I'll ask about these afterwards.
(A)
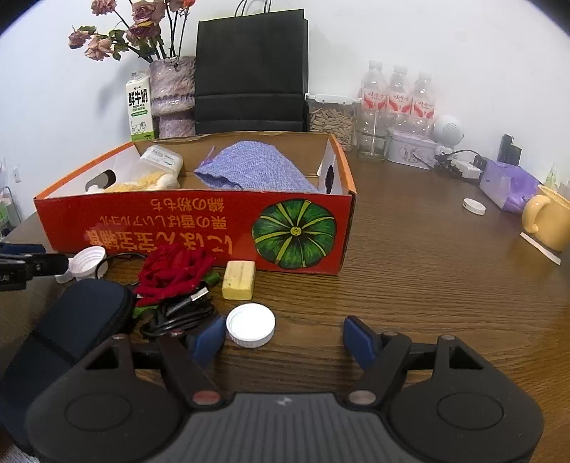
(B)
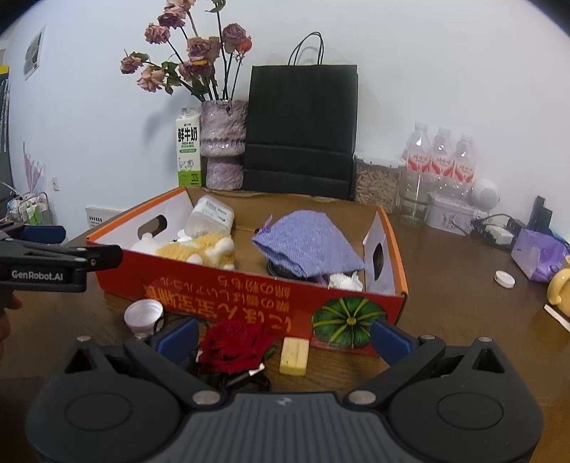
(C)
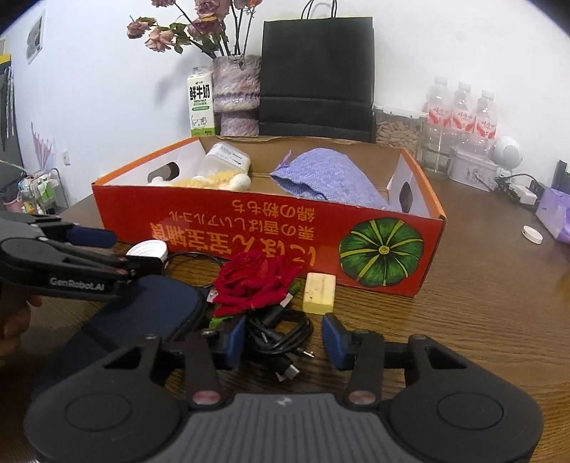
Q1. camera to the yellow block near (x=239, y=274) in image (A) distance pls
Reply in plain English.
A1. 7.8 inches from the camera.

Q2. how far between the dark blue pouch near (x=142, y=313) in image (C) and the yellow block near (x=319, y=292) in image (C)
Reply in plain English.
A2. Roughly 4.8 inches.

